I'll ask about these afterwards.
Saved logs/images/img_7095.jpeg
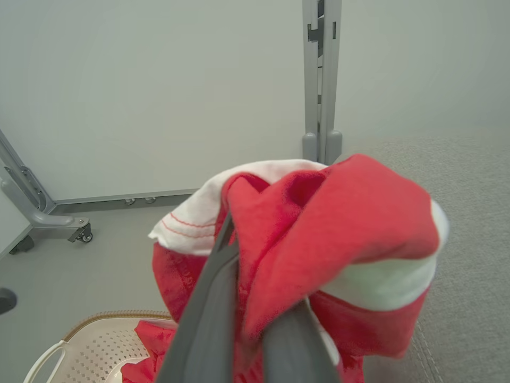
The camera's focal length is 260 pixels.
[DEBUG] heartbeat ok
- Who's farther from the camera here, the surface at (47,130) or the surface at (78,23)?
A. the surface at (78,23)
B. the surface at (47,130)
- B
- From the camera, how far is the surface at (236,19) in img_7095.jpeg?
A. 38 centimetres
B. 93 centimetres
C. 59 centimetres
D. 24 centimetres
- C
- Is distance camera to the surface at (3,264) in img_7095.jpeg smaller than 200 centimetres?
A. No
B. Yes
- B
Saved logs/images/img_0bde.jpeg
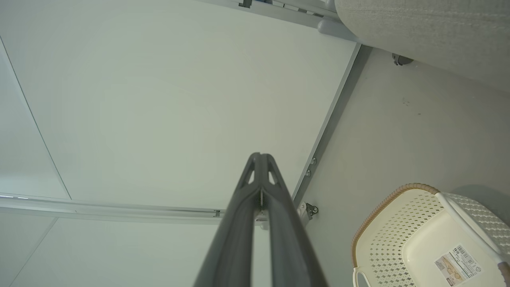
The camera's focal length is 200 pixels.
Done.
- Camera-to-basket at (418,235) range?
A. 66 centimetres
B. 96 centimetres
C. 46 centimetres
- C
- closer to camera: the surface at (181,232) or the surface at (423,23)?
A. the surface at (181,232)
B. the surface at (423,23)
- B
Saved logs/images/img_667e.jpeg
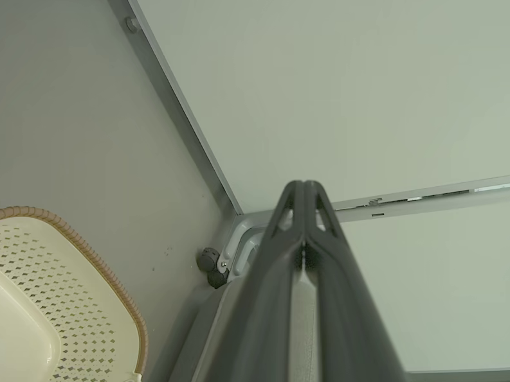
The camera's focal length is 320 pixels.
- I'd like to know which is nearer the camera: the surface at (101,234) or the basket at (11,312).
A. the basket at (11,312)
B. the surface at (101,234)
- A
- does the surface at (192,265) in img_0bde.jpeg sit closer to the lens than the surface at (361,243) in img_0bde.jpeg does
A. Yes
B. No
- B
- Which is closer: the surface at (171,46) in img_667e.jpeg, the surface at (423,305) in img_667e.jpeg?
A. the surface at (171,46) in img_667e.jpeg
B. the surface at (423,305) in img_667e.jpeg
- A
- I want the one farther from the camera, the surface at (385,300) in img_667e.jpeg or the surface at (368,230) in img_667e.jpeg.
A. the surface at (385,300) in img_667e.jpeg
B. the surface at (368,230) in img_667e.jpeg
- A
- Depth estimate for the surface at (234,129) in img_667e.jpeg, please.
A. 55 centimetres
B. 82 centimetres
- B
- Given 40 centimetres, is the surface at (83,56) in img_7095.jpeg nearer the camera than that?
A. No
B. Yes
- A
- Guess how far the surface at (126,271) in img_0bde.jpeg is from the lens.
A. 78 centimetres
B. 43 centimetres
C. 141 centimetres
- A
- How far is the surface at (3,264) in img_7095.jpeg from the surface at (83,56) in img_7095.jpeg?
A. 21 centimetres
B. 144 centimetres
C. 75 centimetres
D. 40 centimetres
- C
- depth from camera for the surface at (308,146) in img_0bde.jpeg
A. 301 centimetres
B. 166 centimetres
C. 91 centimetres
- C
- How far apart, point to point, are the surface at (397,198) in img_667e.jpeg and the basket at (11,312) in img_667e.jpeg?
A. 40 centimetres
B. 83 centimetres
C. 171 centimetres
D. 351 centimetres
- B
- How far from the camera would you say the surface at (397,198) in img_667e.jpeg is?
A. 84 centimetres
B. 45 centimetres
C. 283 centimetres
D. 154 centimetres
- A
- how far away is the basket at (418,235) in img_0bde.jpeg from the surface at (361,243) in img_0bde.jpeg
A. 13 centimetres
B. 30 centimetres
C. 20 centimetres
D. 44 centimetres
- A
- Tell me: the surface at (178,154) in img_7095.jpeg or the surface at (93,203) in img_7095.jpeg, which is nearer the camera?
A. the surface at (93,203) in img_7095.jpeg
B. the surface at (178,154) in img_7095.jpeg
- B
